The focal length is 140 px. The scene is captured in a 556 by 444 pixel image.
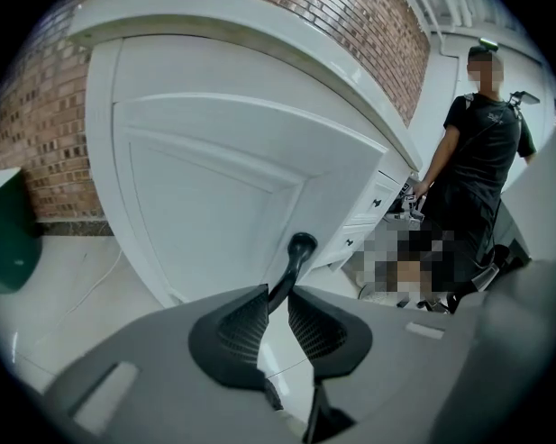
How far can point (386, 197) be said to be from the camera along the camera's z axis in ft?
1.62

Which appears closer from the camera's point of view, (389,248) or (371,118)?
(371,118)

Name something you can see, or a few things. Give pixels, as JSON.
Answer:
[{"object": "door panel", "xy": [215, 200]}, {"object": "black door handle", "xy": [300, 249]}]

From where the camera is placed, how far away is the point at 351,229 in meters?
0.53

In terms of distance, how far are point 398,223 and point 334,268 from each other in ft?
1.58

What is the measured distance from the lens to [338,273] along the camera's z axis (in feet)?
2.83

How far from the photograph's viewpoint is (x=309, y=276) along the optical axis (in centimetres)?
78.5

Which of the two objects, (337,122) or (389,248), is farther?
(389,248)

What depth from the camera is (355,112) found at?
20.8cm

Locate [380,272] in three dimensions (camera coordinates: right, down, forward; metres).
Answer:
(0.606, 0.300, 0.663)

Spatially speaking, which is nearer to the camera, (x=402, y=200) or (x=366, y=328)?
(x=366, y=328)

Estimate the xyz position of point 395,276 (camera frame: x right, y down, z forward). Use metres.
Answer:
(0.646, 0.301, 0.583)

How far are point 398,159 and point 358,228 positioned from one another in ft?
1.06

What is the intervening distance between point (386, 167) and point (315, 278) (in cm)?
68.5

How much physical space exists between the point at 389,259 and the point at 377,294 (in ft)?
0.78

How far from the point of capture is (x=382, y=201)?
1.634 feet

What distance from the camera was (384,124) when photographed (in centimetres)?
21.6

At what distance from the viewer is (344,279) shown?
0.83 meters
